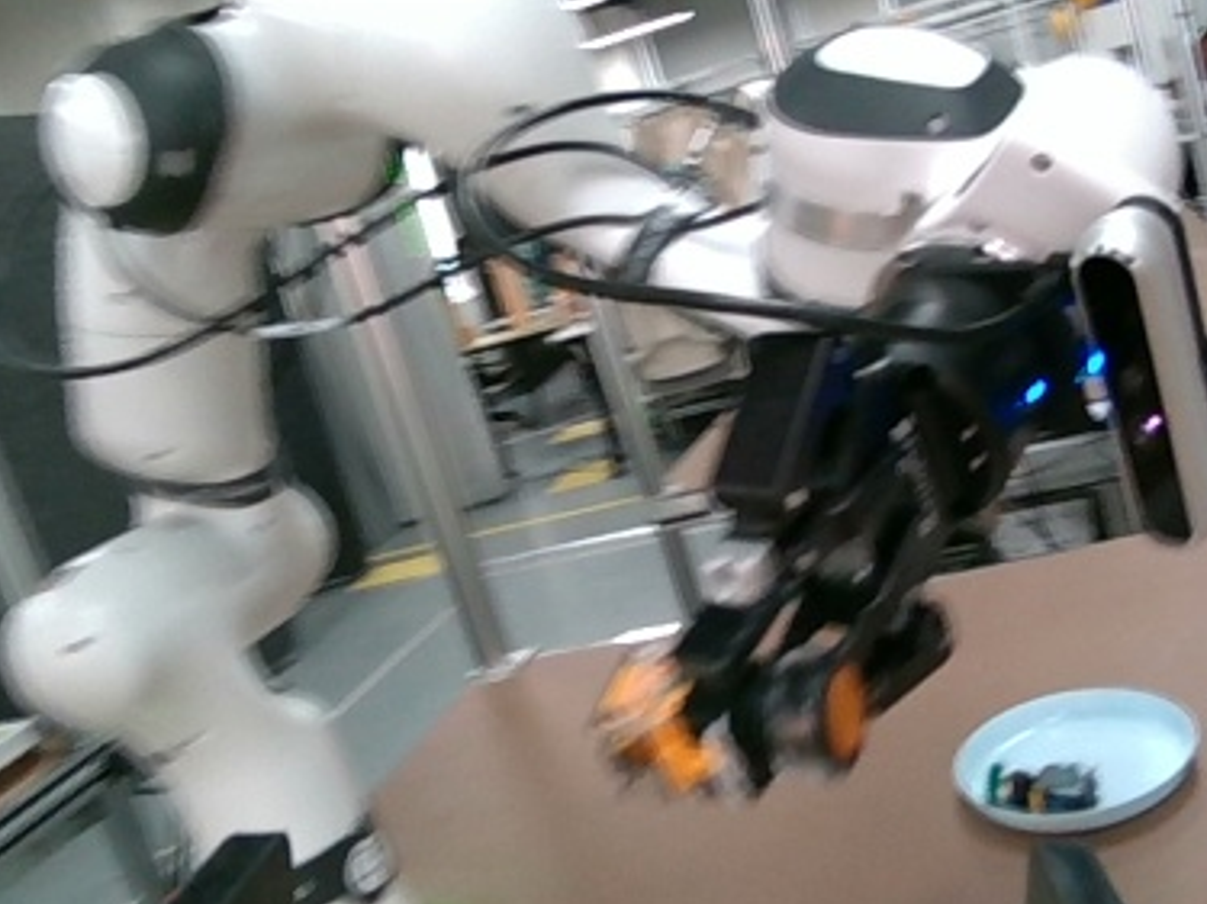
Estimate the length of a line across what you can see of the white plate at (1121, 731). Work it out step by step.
Real size: about 18.1 cm
Opposite edges: (954, 760), (1192, 760)
Size in pixels = 1192 - 954 = 238 px
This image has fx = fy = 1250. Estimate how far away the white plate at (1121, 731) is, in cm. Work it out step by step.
Distance = focal length * real size / size in pixels = 1250 * 18.1 / 238 = 95.1 cm
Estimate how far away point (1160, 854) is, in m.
0.842
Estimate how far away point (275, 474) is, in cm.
84.5
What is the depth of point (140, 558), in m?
0.774
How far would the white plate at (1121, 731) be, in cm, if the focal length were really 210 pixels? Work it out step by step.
Distance = focal length * real size / size in pixels = 210 * 18.1 / 238 = 16.0 cm
